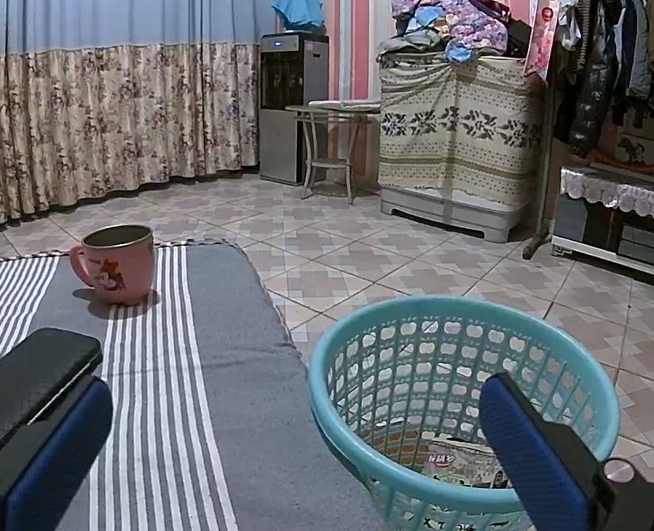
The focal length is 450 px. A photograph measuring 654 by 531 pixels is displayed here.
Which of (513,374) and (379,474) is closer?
(379,474)

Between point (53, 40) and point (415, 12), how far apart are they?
198.1 centimetres

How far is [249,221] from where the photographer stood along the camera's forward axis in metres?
2.25

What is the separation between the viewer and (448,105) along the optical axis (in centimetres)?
198.2

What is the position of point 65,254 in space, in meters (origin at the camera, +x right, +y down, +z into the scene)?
(-0.353, -0.012, 0.536)

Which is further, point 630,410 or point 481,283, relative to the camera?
point 481,283

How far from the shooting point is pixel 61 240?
191.7cm

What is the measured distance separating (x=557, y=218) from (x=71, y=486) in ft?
7.18

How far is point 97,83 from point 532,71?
7.609ft

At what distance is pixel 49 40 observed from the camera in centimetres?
190.3

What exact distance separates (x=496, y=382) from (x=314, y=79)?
9.855 feet

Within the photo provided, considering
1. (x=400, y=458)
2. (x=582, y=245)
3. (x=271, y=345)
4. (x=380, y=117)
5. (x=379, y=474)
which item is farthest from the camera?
(x=380, y=117)

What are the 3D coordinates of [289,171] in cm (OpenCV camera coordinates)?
(-25.2, -63.8, 300.2)

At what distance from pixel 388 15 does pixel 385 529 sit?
2.88 metres

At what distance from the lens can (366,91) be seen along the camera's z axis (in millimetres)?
2788

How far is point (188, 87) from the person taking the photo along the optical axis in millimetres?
2692

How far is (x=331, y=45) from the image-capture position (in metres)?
2.83

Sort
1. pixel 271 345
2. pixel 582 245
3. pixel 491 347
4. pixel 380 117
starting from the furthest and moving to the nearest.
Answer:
pixel 380 117
pixel 582 245
pixel 491 347
pixel 271 345

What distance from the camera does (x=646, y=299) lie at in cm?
152.4

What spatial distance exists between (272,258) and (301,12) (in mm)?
1854

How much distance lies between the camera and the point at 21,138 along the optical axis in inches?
77.32

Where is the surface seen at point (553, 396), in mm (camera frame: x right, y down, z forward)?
(217, 126, 376)

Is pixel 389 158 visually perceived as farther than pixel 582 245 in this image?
Yes
